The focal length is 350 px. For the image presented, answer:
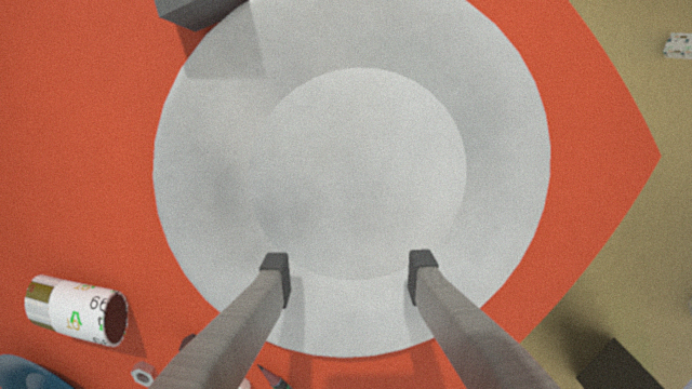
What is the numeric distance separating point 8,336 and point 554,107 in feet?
1.42

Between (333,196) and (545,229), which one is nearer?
(333,196)

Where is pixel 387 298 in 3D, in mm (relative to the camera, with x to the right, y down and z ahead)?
(22, 56, 180)

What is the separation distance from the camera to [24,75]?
12.6 cm

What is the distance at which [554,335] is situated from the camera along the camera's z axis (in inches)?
49.29

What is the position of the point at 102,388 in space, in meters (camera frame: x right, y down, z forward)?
(-0.192, 0.153, 0.198)

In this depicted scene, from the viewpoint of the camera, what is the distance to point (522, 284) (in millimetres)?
200

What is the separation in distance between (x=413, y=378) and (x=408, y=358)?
0.02 m

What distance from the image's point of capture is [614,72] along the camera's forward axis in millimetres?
162

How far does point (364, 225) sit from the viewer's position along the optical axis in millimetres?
170

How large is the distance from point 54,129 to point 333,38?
6.08 inches

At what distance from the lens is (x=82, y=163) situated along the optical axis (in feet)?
0.48

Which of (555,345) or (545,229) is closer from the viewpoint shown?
(545,229)

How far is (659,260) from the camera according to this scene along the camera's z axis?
1.23m

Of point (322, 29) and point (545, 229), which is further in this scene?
point (545, 229)

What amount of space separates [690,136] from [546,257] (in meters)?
1.72

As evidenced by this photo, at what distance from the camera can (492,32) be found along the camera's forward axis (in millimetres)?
131
